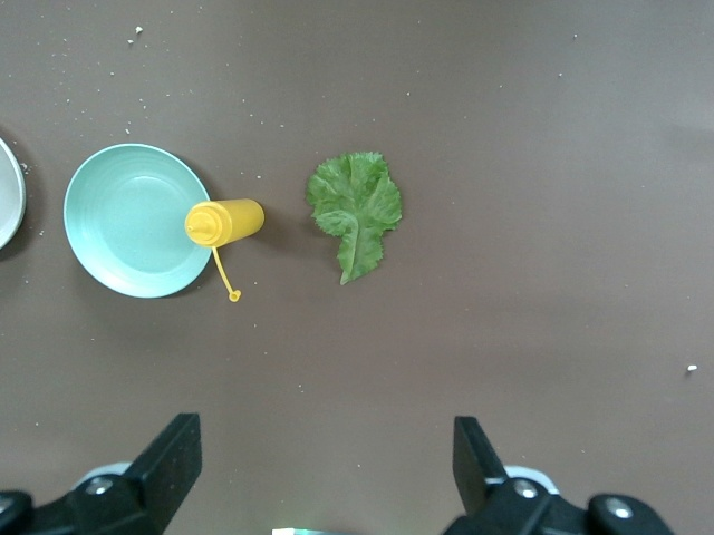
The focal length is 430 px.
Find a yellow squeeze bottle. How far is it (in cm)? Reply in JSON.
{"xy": [216, 223], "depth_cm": 42.1}
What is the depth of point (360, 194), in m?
0.551
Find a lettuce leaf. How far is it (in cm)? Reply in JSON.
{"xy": [353, 195], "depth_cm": 55.2}
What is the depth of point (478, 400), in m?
0.609
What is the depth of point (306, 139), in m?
0.547
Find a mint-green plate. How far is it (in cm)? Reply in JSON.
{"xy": [129, 197], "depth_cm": 56.6}
